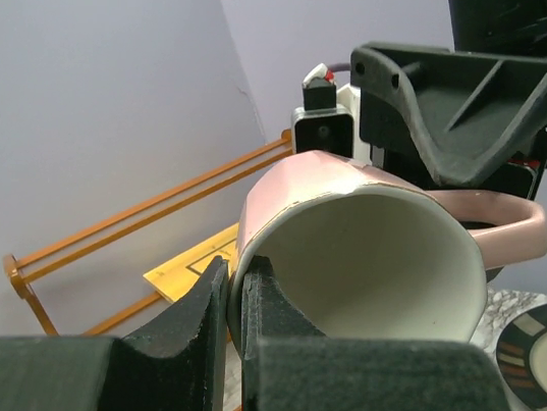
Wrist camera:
(1) How far is point (162, 206) from where the picture was taken?
Solution: Around 59.4 cm.
(2) Which of these two is further from the camera: point (166, 283), point (471, 363)?
Solution: That would be point (166, 283).
(3) In the actual world, point (34, 228) is how far from point (471, 363)?
Solution: approx 60.9 cm
(4) Now determine: point (149, 298) or point (514, 404), which is farther from the camera?
Solution: Point (149, 298) is deeper.
(5) distance from camera to point (34, 228)?
Solution: It's 53.4 cm away.
(6) Kindly provide the distance between point (166, 283) and point (162, 206).
Solution: Somewhere around 11.6 cm.
